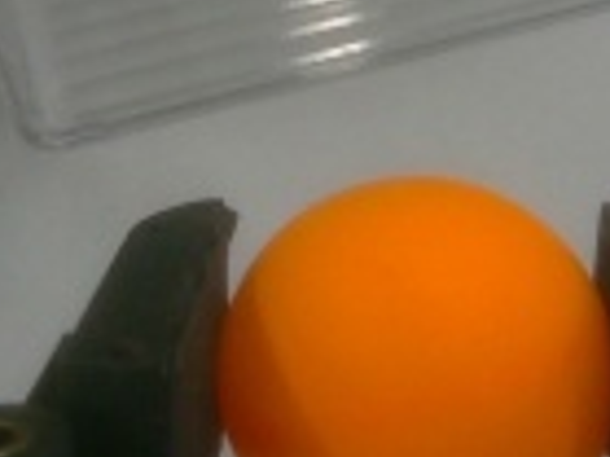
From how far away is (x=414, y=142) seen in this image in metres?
0.217

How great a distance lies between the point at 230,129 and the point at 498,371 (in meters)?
0.159

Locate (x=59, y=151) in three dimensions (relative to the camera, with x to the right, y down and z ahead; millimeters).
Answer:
(-56, -18, 218)

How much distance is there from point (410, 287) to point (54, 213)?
150 mm

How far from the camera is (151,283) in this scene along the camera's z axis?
8.0 cm

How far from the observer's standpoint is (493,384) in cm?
6.9

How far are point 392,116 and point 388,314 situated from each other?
6.10 inches

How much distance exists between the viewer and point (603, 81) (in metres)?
0.227

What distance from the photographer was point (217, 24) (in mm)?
240

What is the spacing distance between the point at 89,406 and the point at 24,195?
0.497ft

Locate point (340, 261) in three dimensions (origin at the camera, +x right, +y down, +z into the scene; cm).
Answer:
(0.3, 0.3, 7.7)

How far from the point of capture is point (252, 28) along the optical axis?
0.788ft

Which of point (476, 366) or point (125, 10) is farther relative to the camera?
point (125, 10)

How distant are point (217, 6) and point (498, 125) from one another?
78mm

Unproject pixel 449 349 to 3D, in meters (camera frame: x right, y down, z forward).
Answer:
(0.010, 0.009, 0.069)

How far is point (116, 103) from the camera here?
0.223m

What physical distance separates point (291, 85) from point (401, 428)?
0.551ft

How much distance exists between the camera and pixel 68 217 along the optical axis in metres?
0.206

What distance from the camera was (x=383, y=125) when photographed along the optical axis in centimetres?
22.0

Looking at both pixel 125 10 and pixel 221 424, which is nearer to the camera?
pixel 221 424
